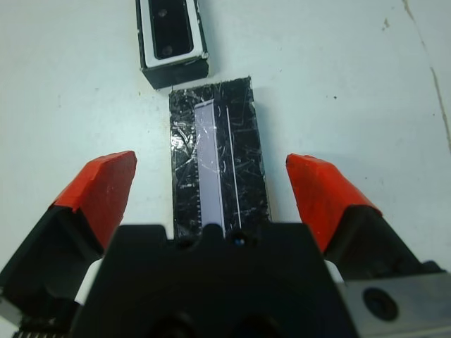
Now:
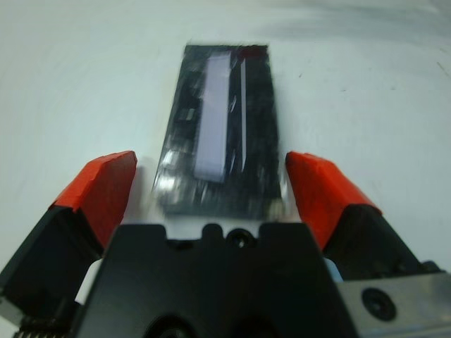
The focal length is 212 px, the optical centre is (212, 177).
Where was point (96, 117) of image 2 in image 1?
[79, 52]
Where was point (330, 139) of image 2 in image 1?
[246, 15]
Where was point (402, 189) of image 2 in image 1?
[296, 36]
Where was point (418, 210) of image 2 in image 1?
[306, 47]
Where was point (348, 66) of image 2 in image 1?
out of view
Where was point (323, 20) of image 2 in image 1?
out of view
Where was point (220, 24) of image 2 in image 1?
out of view
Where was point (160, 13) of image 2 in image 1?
out of view
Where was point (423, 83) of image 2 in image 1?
out of view
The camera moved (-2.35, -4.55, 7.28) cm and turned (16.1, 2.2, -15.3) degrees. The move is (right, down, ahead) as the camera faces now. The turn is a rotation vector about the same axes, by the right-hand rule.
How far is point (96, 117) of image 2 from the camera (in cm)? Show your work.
Match in image 1: (79, 52)
Lens distortion: small
With the camera's turn undone = (79, 52) rotated by (-16.1, -2.2, 15.3) degrees = (112, 93)
Disparity in y = 93 − 117 = -24 px
Pixels from centre = 93 − 177 = -84 px
Depth = (focal length × move down − pixels from centre × move ahead) ÷ disparity = (212 × (-4.55) − (-84) × 7.28) ÷ (-24) = (-964.6 − (-611.52)) ÷ (-24) = -353.08 ÷ (-24) = 14.7 cm
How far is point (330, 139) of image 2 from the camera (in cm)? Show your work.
Match in image 1: (246, 15)
Lens distortion: small
With the camera's turn undone = (246, 15) rotated by (-16.1, -2.2, 15.3) degrees = (262, 105)
Disparity in x = 262 − 330 = -68 px
Pixels from centre = 262 − 212 = 50 px
Depth = (focal length × move right − pixels from centre × move ahead) ÷ disparity = (212 × (-2.35) − 50 × 7.28) ÷ (-68) = (-498.2 − 364) ÷ (-68) = -862.2 ÷ (-68) = 12.7 cm
